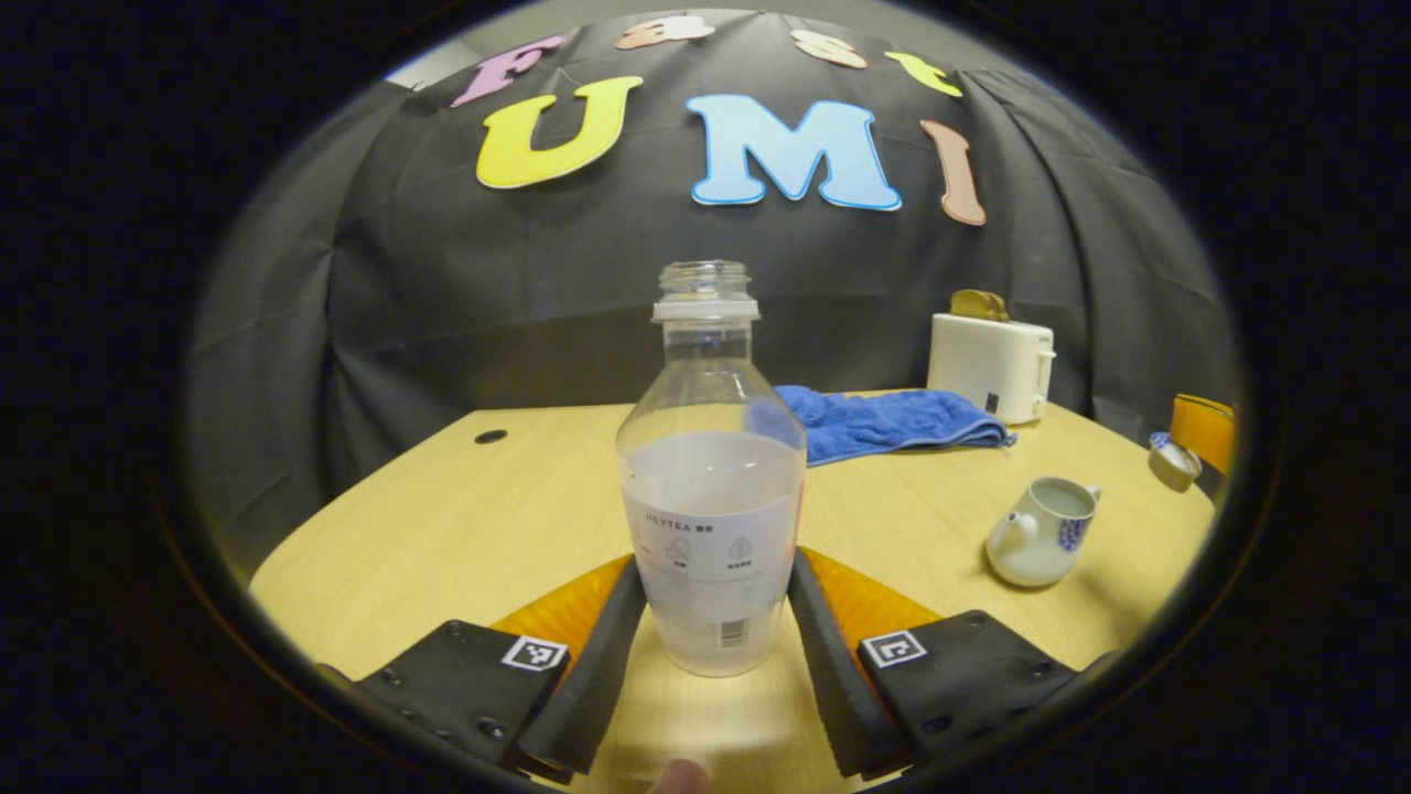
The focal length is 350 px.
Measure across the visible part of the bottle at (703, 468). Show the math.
Real size ≈ 5.6 cm
Endpoints: (619, 477), (806, 459)
Apparent size = √((806 - 619)² + (477 - 459)²) = 188 px
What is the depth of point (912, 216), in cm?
47.3
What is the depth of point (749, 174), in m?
0.465
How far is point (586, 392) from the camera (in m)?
0.621
